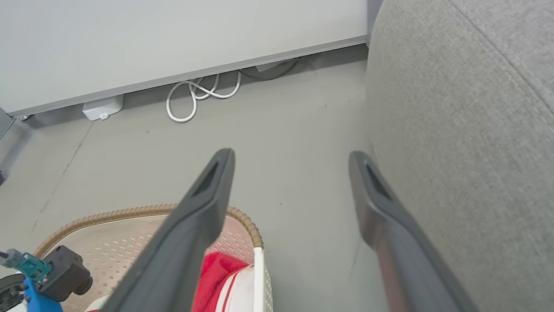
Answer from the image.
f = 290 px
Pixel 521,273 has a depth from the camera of 123 millimetres.
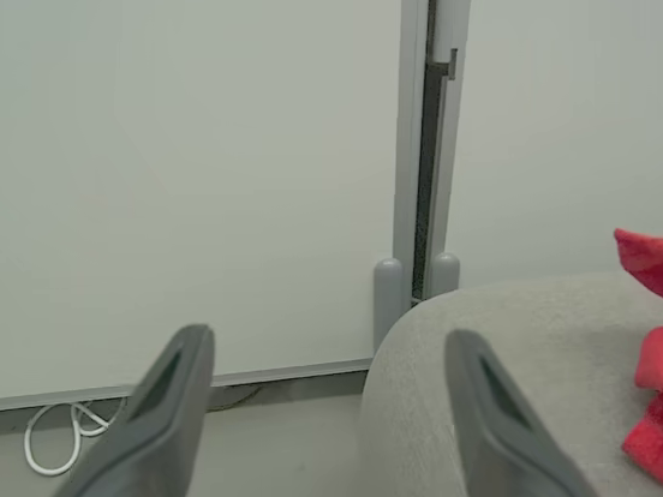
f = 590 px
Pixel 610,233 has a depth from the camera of 812 millimetres.
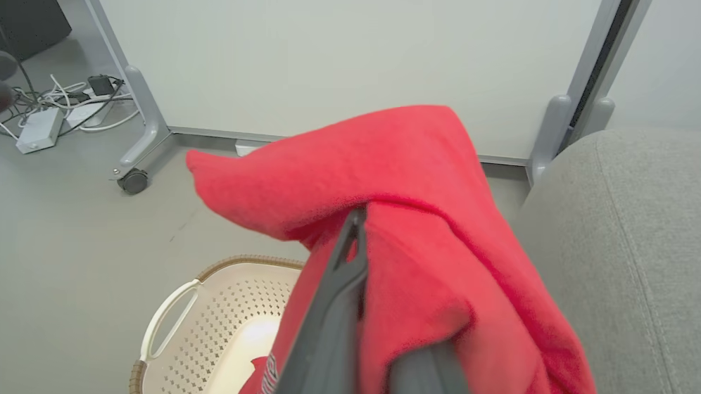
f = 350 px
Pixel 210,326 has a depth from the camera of 519 millimetres.
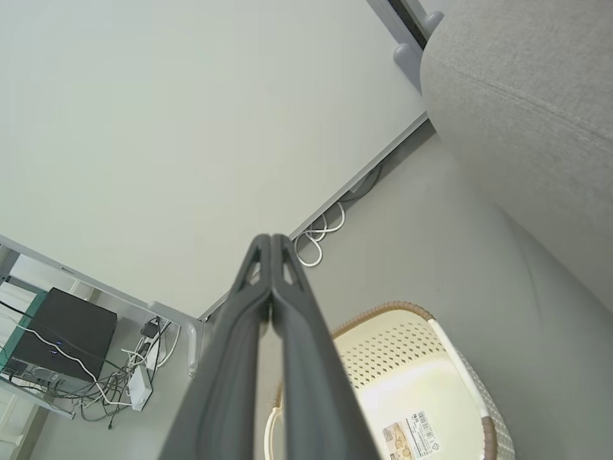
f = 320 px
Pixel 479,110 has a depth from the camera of 300 millimetres.
